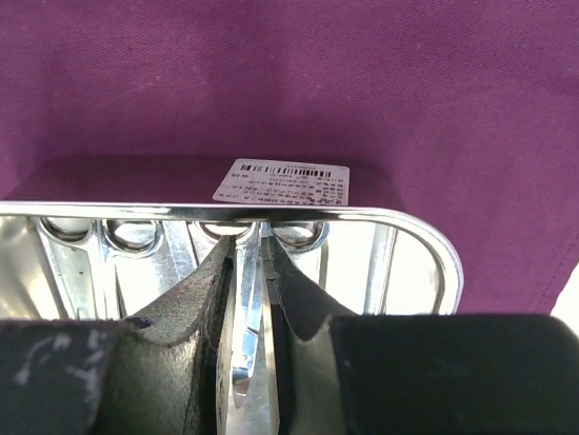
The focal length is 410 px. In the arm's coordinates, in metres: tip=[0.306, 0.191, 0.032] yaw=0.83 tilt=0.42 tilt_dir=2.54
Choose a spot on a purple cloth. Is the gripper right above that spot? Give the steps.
Purple cloth: pixel (424, 56)
Where the gripper would land: (251, 227)
Error right in the image ≈ 0.054 m
Error up in the image ≈ 0.064 m
Image right, in the arm's axes = (cos(yaw), sin(yaw)) = (cos(0.83), sin(0.83)) = (0.675, 0.738)
Image up, in the arm's axes = (-sin(yaw), cos(yaw)) = (-0.738, 0.675)
Move = error right · image right + error up · image up = 0.054 · (0.675, 0.738) + 0.064 · (-0.738, 0.675) = (-0.011, 0.083) m
Target = tip + move = (0.306, 0.191) + (-0.011, 0.083) = (0.295, 0.274) m
Distance to move = √((-0.011)² + 0.083²) = 0.084 m
Lined up (within 0.02 m)? 0.084 ≥ 0.02, so no
